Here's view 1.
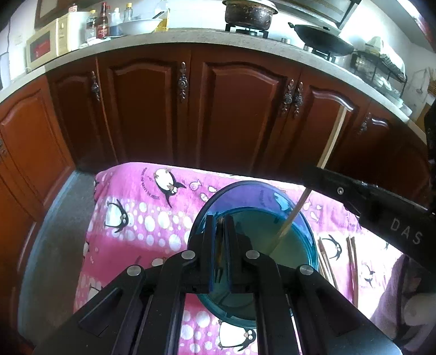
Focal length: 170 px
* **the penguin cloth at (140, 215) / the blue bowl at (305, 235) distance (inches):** 9
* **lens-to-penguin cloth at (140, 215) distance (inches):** 10
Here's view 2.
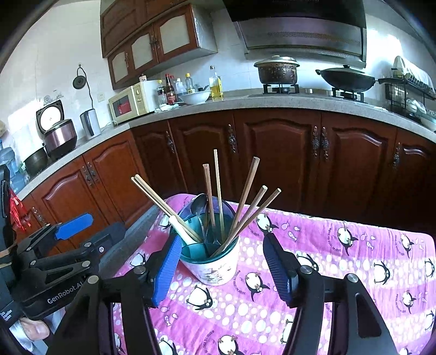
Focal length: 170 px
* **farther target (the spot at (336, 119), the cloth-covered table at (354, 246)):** spot at (336, 119)
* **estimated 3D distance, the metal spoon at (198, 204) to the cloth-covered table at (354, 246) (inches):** 13
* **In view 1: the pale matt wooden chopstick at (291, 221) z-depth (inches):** 6
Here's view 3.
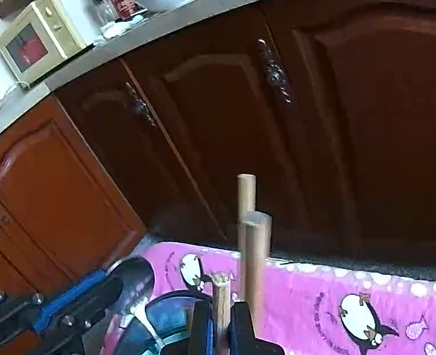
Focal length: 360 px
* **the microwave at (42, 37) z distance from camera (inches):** 46
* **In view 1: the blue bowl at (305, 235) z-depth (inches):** 6
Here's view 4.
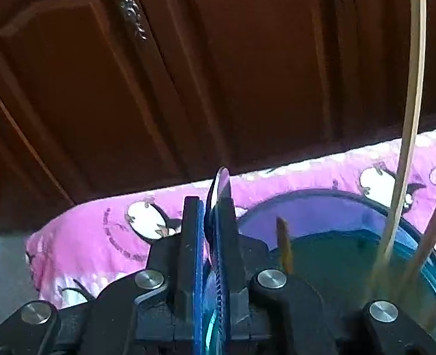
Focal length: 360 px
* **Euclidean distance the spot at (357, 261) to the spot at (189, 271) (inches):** 4
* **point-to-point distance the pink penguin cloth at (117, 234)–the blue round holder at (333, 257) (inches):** 8
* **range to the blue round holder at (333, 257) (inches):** 7
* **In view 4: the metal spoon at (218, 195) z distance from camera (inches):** 5
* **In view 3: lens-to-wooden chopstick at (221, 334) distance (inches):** 4
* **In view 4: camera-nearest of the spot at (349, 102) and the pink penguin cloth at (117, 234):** pink penguin cloth at (117, 234)
